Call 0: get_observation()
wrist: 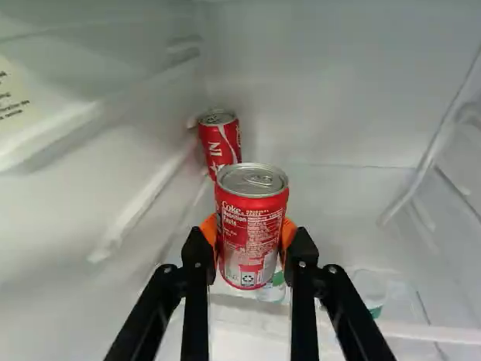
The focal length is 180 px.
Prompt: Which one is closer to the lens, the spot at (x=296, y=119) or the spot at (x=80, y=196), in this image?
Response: the spot at (x=80, y=196)

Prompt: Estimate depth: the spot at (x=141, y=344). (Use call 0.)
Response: 0.082 m

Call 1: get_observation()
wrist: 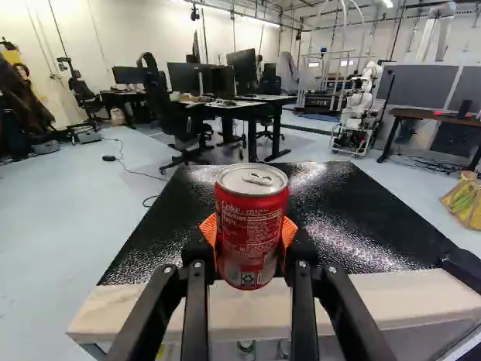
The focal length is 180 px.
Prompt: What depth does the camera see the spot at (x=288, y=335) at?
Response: 0.162 m

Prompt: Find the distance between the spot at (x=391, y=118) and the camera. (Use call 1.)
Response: 2.582 m

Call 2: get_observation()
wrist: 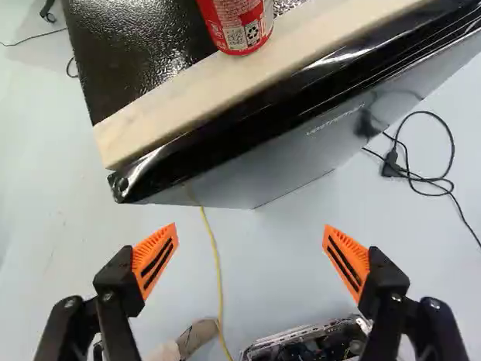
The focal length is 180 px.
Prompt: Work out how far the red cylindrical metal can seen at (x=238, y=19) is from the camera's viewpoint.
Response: 0.140 m

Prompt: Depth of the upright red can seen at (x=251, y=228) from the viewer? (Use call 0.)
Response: 0.133 m

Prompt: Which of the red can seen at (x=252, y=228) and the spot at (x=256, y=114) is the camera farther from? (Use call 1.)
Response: the spot at (x=256, y=114)

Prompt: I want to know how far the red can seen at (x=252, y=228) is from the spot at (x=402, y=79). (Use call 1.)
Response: 3.433 m

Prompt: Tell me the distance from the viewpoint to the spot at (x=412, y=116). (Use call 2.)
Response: 0.868 m

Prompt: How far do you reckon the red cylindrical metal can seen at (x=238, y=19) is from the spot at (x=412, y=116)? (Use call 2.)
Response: 1.128 m

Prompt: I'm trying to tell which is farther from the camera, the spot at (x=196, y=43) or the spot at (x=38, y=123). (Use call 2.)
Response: the spot at (x=38, y=123)

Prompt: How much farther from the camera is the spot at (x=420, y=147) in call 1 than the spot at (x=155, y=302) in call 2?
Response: 1.555 m

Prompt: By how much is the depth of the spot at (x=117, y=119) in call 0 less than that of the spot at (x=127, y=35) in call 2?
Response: 0.060 m

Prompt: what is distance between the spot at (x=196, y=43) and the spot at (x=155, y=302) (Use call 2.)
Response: 1.157 m

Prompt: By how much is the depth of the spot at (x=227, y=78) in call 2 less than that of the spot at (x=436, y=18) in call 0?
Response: 0.040 m

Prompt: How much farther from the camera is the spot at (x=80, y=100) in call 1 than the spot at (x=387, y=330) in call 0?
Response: 4.631 m

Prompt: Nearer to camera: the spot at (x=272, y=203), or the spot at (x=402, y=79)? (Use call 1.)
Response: the spot at (x=272, y=203)

